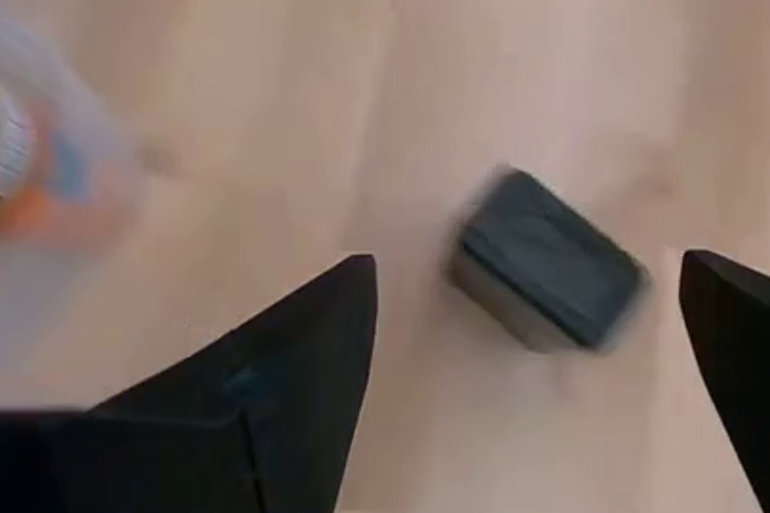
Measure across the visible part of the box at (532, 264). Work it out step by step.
Actual size: about 5.6 cm
Endpoints: (469, 213), (617, 332)
Apparent size = sqrt((617 - 469)^2 + (332 - 213)^2) = 190 px
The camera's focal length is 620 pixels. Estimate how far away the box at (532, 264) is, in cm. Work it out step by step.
Distance from the camera = focal length * actual size / apparent size = 620 * 5.6 / 190 = 18.3 cm
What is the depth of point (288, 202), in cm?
26.6
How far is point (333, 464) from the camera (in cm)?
8.7
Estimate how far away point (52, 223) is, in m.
0.210
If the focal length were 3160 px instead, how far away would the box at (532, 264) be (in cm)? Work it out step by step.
Distance from the camera = focal length * actual size / apparent size = 3160 * 5.6 / 190 = 93.1 cm
